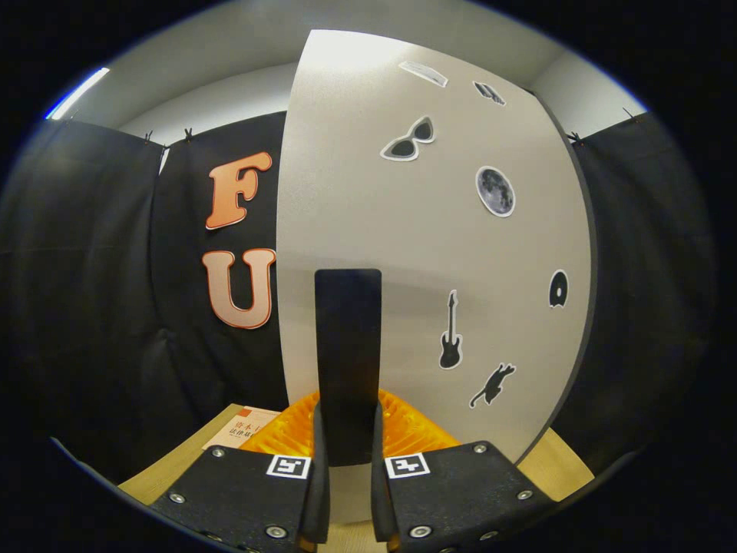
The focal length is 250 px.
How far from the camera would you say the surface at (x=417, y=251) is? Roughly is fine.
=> Seen from the camera, the surface at (x=417, y=251) lies at a depth of 7 in.
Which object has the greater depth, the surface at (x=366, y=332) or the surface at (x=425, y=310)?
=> Of the pair the surface at (x=366, y=332) and the surface at (x=425, y=310), the one farther out is the surface at (x=425, y=310).
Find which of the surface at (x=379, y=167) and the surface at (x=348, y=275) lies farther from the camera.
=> Of the surface at (x=379, y=167) and the surface at (x=348, y=275), the more distant from the viewpoint is the surface at (x=379, y=167).
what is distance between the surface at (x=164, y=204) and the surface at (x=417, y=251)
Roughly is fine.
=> The surface at (x=164, y=204) and the surface at (x=417, y=251) are 42 in apart.
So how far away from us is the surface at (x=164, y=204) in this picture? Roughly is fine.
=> The distance between the camera and the surface at (x=164, y=204) comes out to 29 in.
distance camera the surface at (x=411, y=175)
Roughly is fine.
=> The surface at (x=411, y=175) appears at a camera distance of 7 in.
